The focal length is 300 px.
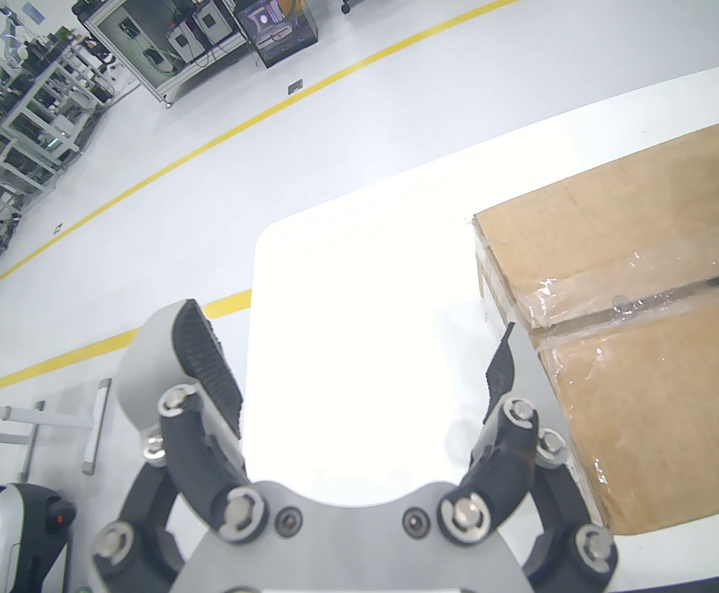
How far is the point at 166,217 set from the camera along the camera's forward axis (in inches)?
81.09

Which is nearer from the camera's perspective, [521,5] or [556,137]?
[556,137]

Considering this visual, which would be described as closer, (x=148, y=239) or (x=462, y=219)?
(x=462, y=219)

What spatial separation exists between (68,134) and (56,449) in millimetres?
4015

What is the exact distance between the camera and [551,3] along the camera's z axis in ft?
5.26

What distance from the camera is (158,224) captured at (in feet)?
6.74

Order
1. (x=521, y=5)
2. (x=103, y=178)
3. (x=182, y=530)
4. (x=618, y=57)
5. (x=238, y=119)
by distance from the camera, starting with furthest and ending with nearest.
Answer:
(x=103, y=178) > (x=238, y=119) > (x=521, y=5) > (x=618, y=57) > (x=182, y=530)

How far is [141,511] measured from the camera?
6.5 centimetres

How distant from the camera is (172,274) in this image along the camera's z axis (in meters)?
1.75

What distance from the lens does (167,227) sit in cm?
199.9

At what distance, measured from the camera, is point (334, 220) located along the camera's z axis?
561mm

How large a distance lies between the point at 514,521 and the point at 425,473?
0.324ft

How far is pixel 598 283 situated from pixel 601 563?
0.20 meters

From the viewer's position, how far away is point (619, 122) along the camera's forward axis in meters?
0.43

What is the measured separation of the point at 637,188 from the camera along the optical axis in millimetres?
225

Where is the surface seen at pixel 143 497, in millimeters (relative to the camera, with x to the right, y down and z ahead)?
(-53, 49, 67)

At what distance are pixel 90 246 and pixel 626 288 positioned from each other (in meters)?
3.25

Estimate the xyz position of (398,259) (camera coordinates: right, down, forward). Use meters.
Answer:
(0.061, -0.058, 0.476)

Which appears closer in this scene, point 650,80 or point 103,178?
point 650,80

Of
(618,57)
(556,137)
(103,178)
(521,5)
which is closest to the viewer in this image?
(556,137)

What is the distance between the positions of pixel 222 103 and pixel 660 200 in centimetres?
309.6

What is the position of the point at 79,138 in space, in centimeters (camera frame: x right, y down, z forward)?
(-363.2, -206.0, 367.7)

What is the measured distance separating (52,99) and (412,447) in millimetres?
5865
